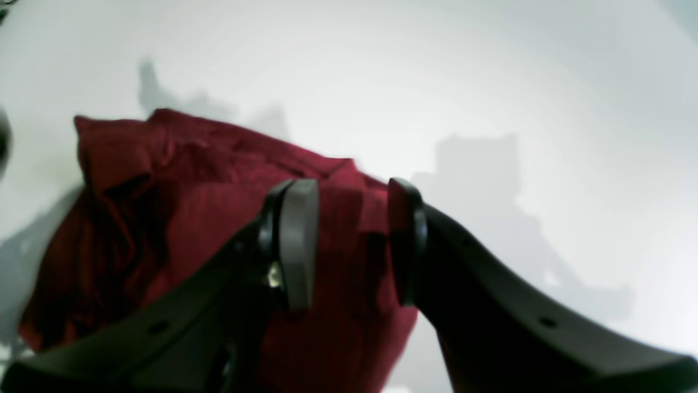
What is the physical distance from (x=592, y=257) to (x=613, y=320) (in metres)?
0.03

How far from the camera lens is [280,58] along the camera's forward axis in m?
0.22

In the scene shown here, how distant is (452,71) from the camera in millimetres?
184

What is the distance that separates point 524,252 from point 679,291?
0.225 ft

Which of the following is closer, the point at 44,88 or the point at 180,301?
the point at 180,301

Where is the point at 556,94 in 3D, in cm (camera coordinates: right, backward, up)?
(11.6, -16.6, 5.7)

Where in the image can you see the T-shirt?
(179,218)

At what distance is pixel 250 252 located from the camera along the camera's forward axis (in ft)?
0.25

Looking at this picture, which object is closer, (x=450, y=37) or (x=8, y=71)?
(x=450, y=37)

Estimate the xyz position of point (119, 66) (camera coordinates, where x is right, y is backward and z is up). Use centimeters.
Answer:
(-20.2, -26.0, 11.4)

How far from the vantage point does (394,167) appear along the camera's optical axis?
183 mm

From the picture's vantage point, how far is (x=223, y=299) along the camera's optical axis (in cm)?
6.3

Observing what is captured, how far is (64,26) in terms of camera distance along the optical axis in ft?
0.94

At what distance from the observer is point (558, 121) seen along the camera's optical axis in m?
0.16

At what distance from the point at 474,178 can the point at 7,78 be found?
0.45m

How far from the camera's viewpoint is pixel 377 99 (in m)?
0.19

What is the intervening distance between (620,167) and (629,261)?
0.05 metres

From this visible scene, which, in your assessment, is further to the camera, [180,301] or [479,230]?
[479,230]
